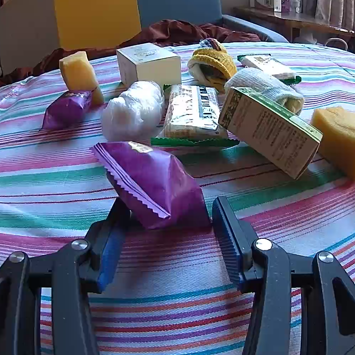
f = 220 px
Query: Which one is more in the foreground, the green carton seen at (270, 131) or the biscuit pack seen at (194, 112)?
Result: the green carton
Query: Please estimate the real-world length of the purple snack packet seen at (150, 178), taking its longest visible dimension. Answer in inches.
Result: 2.3 in
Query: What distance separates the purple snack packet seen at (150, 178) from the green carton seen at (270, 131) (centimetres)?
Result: 8.9 cm
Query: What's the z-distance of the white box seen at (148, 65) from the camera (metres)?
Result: 0.220 m
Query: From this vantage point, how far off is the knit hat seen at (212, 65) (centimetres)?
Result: 24.6 cm
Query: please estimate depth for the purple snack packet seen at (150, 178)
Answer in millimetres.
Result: 95 mm
